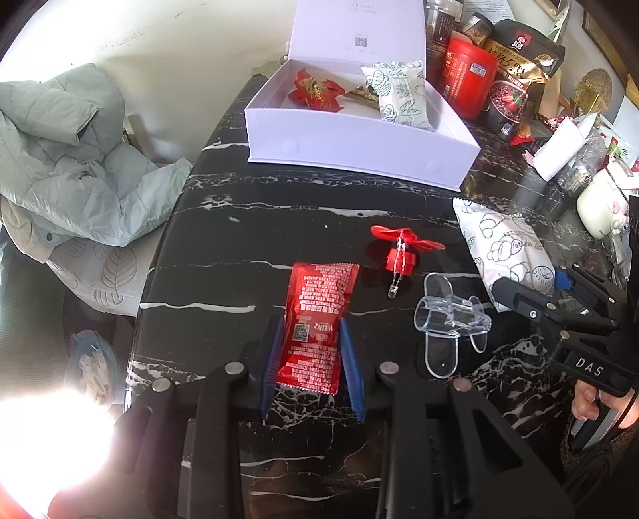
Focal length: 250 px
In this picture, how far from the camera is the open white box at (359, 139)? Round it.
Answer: 20 centimetres.
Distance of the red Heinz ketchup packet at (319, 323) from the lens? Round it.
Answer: 12 centimetres.
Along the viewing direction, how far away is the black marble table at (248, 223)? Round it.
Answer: 19 centimetres.
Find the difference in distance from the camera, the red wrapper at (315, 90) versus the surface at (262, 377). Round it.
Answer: 19 centimetres.
